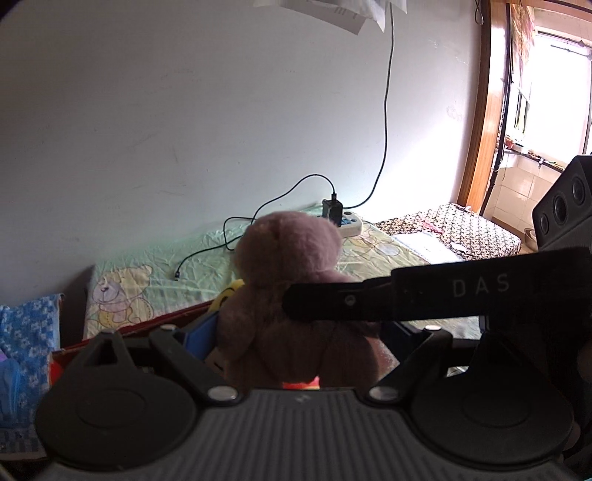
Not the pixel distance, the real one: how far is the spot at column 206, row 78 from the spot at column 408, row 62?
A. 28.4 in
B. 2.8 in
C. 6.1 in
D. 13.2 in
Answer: A.
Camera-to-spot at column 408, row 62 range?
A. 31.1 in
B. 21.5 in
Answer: A.
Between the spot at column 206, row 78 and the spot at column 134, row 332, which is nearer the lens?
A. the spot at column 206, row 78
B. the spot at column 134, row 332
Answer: B.
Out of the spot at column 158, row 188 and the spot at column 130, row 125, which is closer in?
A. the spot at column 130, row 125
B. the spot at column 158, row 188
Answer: A.
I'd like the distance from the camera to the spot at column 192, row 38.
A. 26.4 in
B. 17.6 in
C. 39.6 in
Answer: B.
